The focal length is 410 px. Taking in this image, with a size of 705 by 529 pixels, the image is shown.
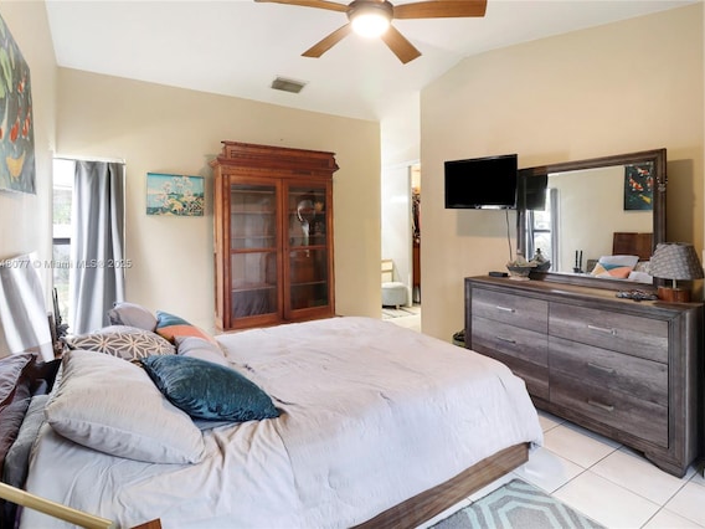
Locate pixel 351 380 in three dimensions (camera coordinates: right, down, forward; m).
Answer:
(0.00, 0.54, 1.89)

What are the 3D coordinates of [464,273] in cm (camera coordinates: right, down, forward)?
(110, 9, 396)

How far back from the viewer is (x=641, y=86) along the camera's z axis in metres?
2.67

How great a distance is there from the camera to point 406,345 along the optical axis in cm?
238

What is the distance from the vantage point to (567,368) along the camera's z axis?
103 inches

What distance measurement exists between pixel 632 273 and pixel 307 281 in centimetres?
287

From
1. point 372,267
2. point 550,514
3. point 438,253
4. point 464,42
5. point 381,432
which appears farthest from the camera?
point 372,267

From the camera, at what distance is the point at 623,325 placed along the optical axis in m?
2.32

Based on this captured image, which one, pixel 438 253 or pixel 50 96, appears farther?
pixel 438 253

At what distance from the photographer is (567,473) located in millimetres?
2195

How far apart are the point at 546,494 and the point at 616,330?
102 centimetres

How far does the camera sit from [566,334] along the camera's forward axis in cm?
262

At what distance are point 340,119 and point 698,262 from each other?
3.68 meters

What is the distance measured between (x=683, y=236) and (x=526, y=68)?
1797mm

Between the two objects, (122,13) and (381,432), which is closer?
(381,432)

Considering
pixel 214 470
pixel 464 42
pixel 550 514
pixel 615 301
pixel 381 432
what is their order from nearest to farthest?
pixel 214 470, pixel 381 432, pixel 550 514, pixel 615 301, pixel 464 42

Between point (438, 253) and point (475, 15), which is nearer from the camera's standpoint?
point (475, 15)

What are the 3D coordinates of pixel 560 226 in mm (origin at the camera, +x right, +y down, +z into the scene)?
(1602, -292, 3075)

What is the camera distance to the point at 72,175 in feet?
11.5

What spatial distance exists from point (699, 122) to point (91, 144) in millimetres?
4433

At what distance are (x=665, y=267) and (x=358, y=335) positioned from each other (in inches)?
72.1

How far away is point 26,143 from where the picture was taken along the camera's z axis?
1.93 metres

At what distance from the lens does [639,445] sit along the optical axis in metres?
2.26
